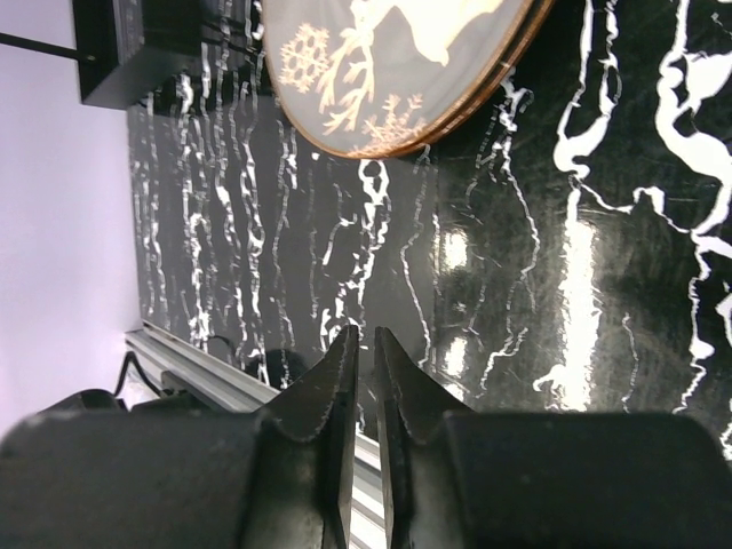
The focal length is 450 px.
(1) Out of the tabletop at pixel [595, 286] and the deer plate at pixel [400, 57], which is closer in?
Solution: The tabletop.
(2) Out of the spot at pixel [302, 257] and the spot at pixel [303, 30], which is closer in?
Solution: The spot at pixel [303, 30].
(3) Out of the spot at pixel [228, 382] and the spot at pixel [420, 407], which is closer in?
Solution: The spot at pixel [420, 407].
(4) Out of the spot at pixel [562, 157] and the spot at pixel [309, 120], which is closer in?
Solution: The spot at pixel [562, 157].
